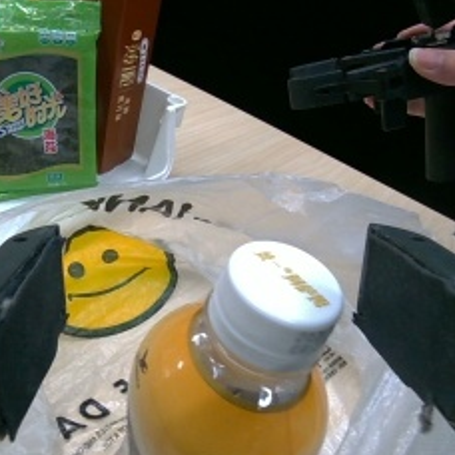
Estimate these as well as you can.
[request] If both were the same real size, which would look bigger in the photo: the green packet @ (20, 40) or the bottle @ (226, 394)?
[reply] the bottle
[request] Is the green packet @ (20, 40)'s pixel x-coordinate greater than half the image width?
[reply] no
[request] With x set to the white cap @ (276, 300)'s center column, would img[:, x:] contain the green packet @ (20, 40)'s center?
[reply] no
[request] Starting at the camera, which would the arm touch after the shorter straight move, the white cap @ (276, 300) or the green packet @ (20, 40)?
[reply] the white cap
